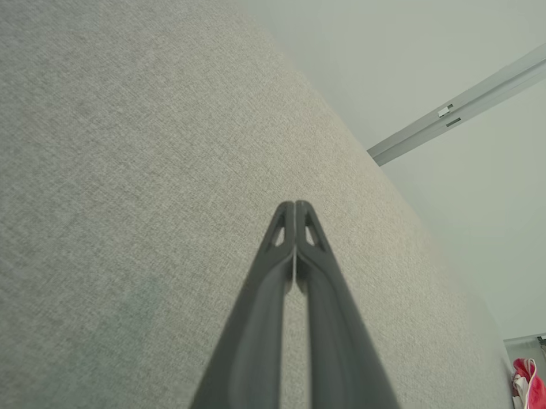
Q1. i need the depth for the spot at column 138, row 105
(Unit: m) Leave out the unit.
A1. 0.171

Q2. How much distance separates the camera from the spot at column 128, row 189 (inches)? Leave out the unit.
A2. 5.9

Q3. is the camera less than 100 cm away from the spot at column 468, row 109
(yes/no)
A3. yes

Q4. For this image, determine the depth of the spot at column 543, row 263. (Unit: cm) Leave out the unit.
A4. 79.7

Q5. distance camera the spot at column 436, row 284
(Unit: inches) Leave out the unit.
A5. 15.1

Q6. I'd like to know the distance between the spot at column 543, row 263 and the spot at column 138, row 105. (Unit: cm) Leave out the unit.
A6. 112.6

